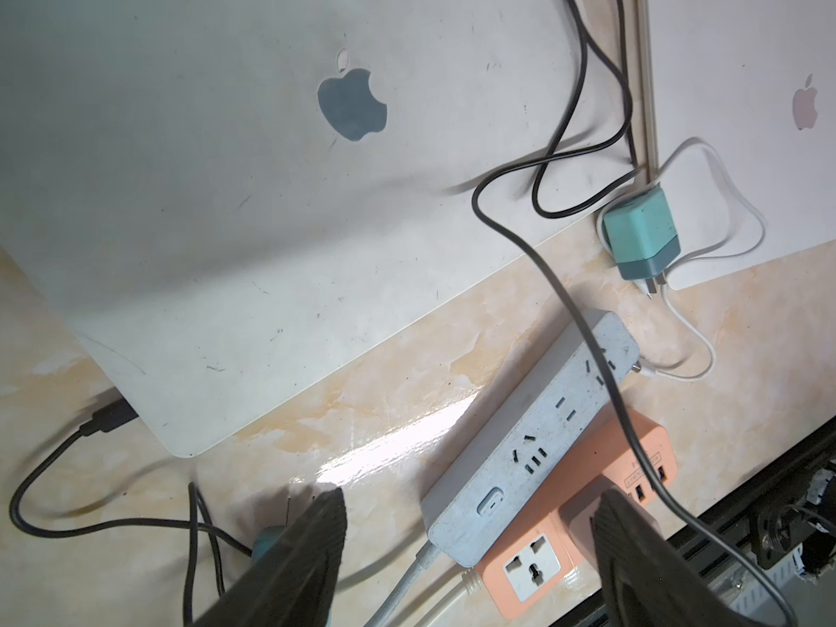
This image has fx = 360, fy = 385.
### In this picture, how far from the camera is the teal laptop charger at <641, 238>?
around 22.7 cm

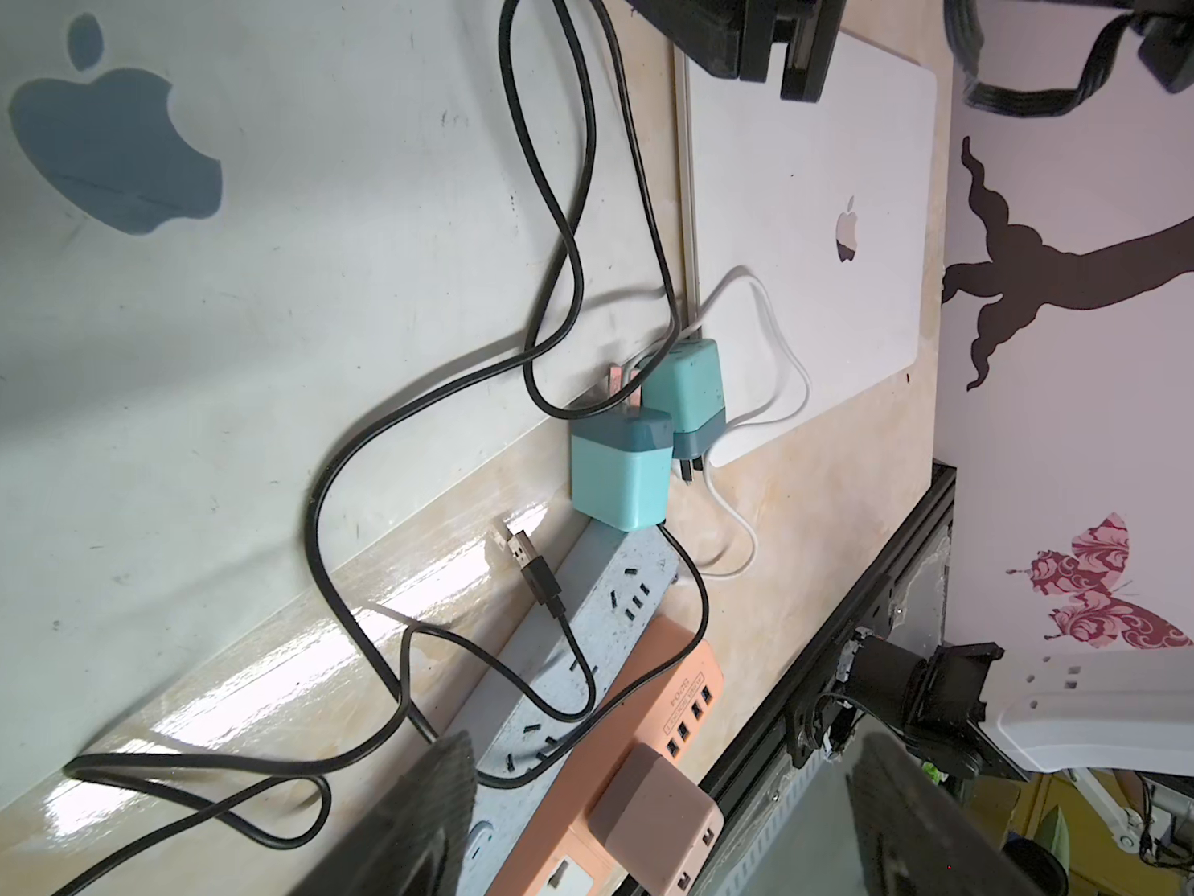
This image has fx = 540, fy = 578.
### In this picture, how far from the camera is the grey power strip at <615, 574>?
around 23.6 cm

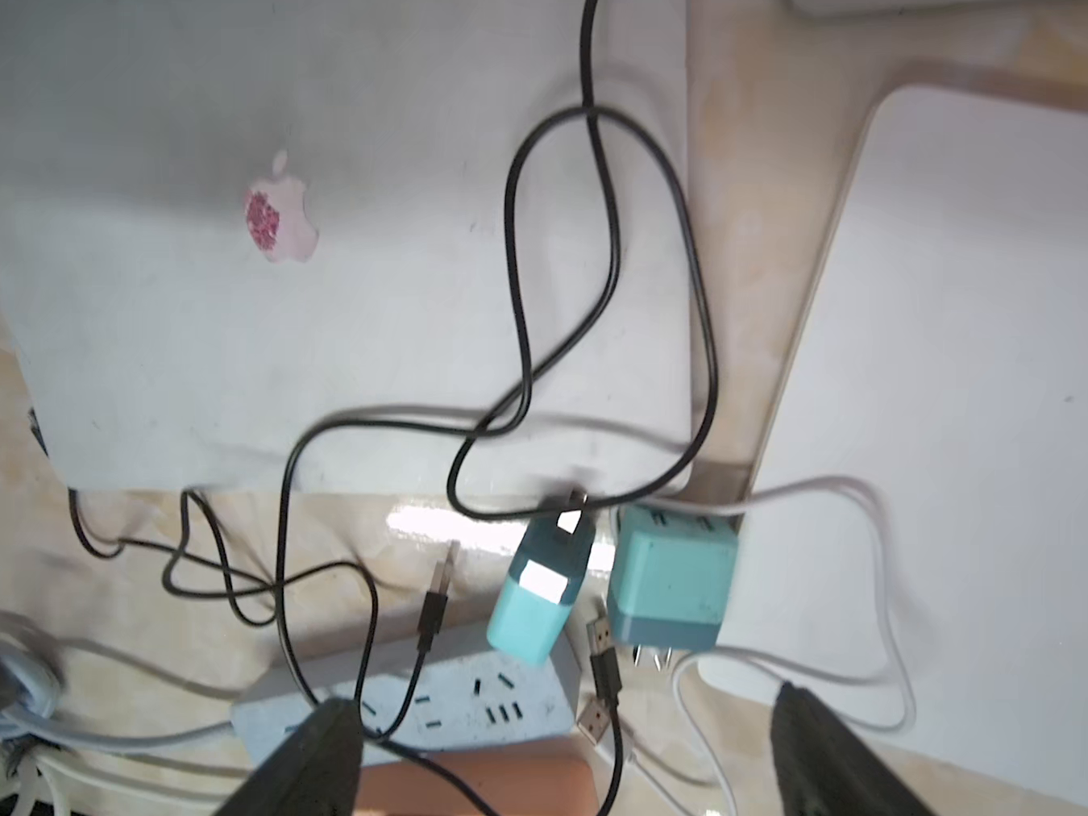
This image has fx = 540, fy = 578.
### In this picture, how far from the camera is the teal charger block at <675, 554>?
around 19.6 cm

